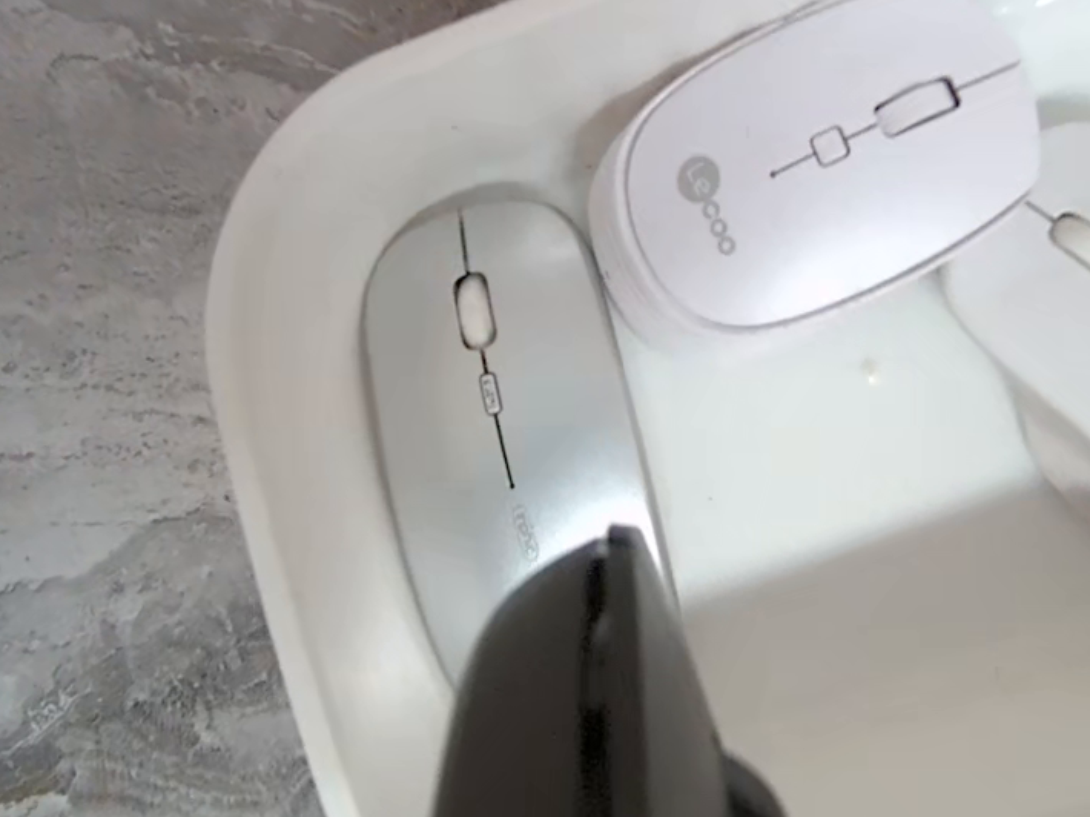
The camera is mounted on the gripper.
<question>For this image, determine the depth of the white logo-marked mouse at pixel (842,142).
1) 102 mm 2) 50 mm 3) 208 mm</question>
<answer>3</answer>
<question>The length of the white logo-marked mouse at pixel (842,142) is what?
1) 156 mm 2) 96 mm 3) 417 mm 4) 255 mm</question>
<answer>2</answer>
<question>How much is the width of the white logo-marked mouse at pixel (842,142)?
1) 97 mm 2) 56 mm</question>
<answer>2</answer>
